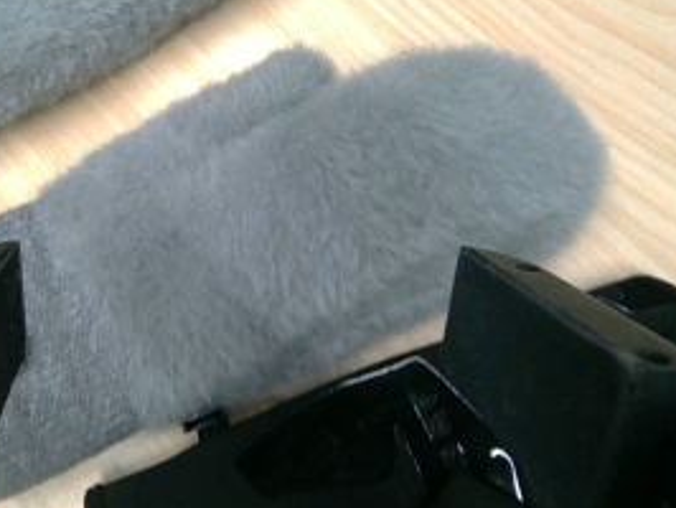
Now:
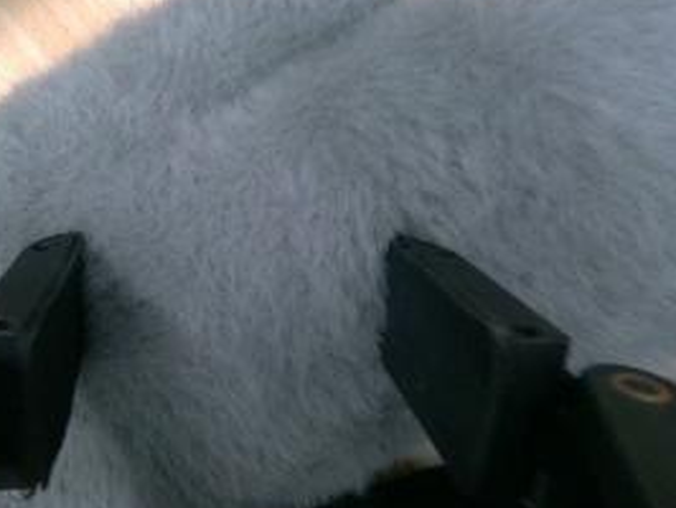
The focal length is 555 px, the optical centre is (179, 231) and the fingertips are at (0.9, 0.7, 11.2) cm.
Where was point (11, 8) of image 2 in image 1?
[105, 103]
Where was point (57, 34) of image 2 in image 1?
[132, 116]
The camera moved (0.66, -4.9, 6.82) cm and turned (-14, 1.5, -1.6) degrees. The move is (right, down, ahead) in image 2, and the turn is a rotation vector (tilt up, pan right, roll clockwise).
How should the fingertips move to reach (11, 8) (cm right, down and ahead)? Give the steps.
Same point in image 1: (105, 103)
Lens distortion: small
Corrected for the turn = (105, 103) rotated by (14, -1.5, 1.6) degrees = (88, -55)
Disparity in x = 88 - 11 = 77 px
Pixels from centre = 88 - 179 = -91 px
Depth = (focal length × move right - pixels from centre × move ahead) / disparity = (555 × 0.66 - (-91) × 6.82) / 77 = (366.3 - (-620.62)) / 77 = 986.92 / 77 = 12.8 cm
Right of the camera = (x - centre x) × depth / focal length = (11 - 179) × 12.8 / 555 = -3.9 cm
Down from the camera = (y - centre y) × depth / focal length = (8 - 231) × 12.8 / 555 = -5.1 cm
Offset = (right, down, depth) - fingertips = (-3.9, -5.1, 12.8) - (0.9, 0.7, 11.2) = (-4.8, -5.8, 1.6) cm
Would the fingertips close on that exact spot? no
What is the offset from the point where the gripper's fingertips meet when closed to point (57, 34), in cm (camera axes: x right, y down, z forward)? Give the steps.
Same point in image 1: (132, 116)
Lens distortion: small
Corrected for the turn = (132, 116) rotated by (14, -1.5, 1.6) degrees = (118, -38)
Disparity in y = -38 - 34 = -72 px
Pixels from centre = -38 - 231 = -269 px
Depth = (focal length × move down - pixels from centre × move ahead) / disparity = (555 × (-4.9) - (-269) × 6.82) / (-72) = (-2719.5 - (-1834.58)) / (-72) = -884.92 / (-72) = 12.3 cm
Right of the camera = (x - centre x) × depth / focal length = (57 - 179) × 12.3 / 555 = -2.7 cm
Down from the camera = (y - centre y) × depth / focal length = (34 - 231) × 12.3 / 555 = -4.4 cm
Offset = (right, down, depth) - fingertips = (-2.7, -4.4, 12.3) - (0.9, 0.7, 11.2) = (-3.6, -5.1, 1.1) cm
Would the fingertips close on that exact spot? no
